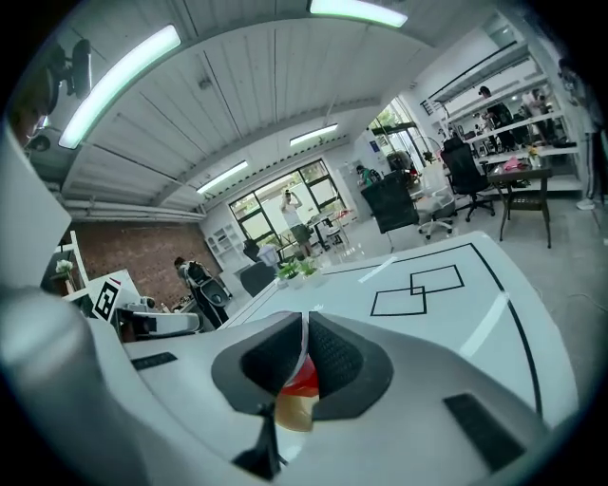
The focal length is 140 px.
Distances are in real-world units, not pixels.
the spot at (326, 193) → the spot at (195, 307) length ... 4.17 m
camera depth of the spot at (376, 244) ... 2.36 m
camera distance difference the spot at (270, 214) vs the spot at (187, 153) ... 2.31 m
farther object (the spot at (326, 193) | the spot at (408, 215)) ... the spot at (326, 193)
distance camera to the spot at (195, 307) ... 1.84 m
